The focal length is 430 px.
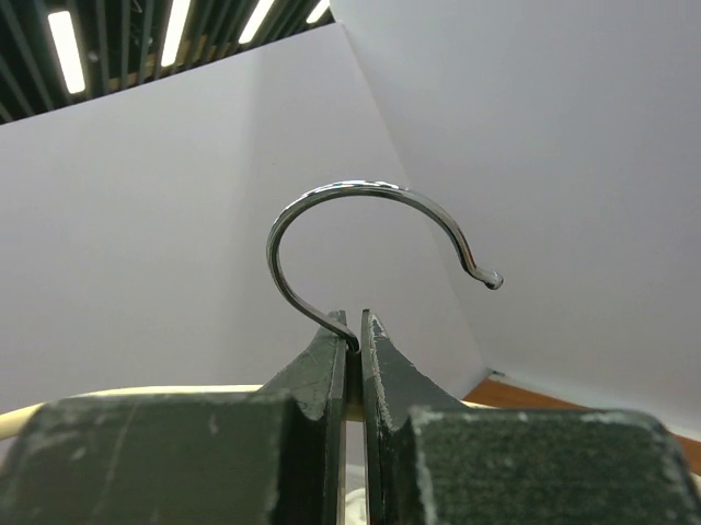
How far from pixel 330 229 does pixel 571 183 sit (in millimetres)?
465

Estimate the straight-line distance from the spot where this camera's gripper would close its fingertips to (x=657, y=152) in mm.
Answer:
624

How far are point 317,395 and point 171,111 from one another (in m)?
0.84

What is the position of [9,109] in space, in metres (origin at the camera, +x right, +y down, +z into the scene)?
(-2.115, -0.964, 2.573)

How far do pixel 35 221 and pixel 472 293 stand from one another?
2.893 ft

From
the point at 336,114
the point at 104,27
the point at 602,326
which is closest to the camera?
the point at 602,326

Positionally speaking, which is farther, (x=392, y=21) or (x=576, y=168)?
(x=392, y=21)

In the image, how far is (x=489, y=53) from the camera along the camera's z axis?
0.71 meters

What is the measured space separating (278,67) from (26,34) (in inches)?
90.69

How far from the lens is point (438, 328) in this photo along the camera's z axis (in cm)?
107.5

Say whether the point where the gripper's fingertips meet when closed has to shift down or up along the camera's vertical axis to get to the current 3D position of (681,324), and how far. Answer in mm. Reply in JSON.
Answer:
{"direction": "down", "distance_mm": 69}

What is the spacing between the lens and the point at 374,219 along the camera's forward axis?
0.97m

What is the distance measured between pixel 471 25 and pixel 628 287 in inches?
20.07

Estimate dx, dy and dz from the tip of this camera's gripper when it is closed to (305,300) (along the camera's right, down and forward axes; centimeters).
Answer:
(-11.0, 4.6, 74.1)

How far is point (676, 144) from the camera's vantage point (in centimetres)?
56.2

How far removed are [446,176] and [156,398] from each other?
93.9 cm

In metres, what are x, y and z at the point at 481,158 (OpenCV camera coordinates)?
(0.236, -0.215, 0.829)

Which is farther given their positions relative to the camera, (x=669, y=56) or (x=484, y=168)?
(x=484, y=168)

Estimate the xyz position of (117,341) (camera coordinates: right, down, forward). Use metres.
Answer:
(-0.415, 0.125, 0.734)

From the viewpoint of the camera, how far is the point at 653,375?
751 mm

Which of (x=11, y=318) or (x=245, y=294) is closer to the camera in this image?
(x=11, y=318)

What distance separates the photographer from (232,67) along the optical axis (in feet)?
2.74

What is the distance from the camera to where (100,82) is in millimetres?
2834

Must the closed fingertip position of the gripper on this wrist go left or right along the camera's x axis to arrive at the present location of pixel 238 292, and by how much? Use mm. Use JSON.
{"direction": "left", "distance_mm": 233}

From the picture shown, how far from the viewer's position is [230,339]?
2.708ft

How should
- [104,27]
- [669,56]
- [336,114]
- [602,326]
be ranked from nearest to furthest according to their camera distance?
[669,56]
[602,326]
[336,114]
[104,27]

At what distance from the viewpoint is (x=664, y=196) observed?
0.60 meters
